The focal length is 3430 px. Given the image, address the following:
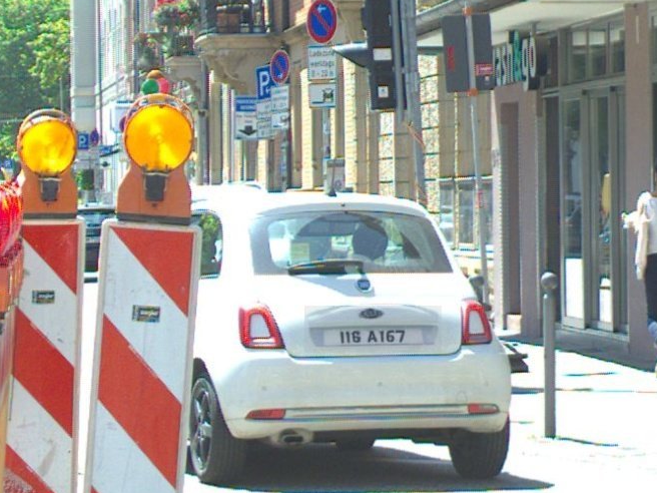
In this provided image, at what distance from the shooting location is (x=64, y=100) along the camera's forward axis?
36.9ft

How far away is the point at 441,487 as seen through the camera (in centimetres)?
1745

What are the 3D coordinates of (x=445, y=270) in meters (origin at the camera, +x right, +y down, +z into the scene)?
(0.59, 0.12, 17.28)

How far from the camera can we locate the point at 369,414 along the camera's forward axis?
665 inches

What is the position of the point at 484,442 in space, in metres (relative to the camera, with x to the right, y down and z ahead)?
(0.80, 1.01, 17.71)

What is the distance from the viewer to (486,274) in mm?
17192

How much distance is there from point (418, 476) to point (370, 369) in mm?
1306

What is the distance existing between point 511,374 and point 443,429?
44 cm

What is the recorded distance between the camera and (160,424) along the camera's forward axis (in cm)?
1210

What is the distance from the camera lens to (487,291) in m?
17.2

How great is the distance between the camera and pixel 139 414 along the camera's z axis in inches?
473

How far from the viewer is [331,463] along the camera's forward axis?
55.9 ft

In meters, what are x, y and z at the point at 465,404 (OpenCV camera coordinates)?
(0.67, 0.77, 16.92)

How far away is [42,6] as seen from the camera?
11.3 metres
